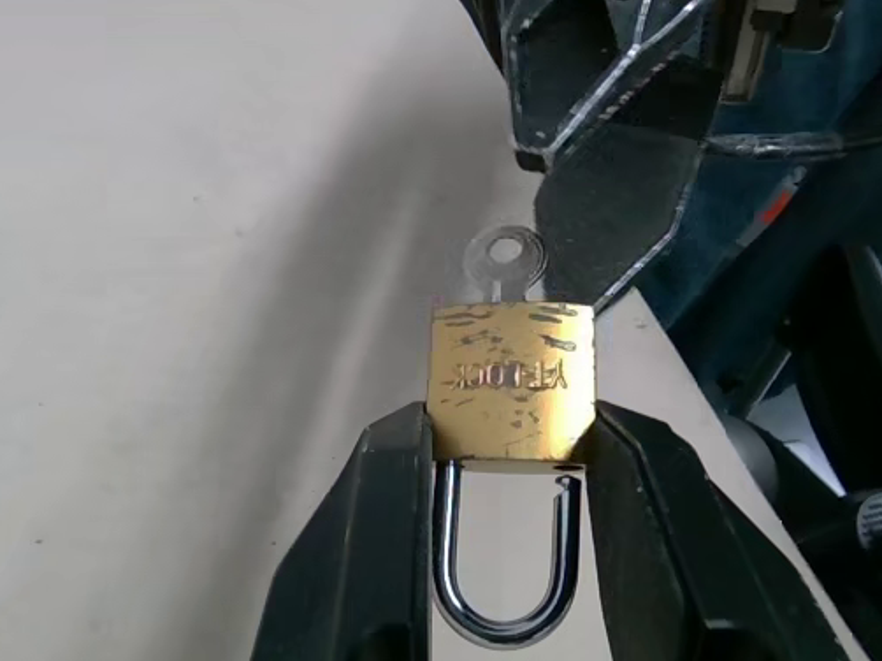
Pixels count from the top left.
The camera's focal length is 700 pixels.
Question: gripper aperture needed for the brass padlock? I need it in inches. Leave out the unit.
Answer: 0.9

Question: For the log: distance between the key and the brass padlock? I need it in inches. Leave out the unit.
Answer: 0.9

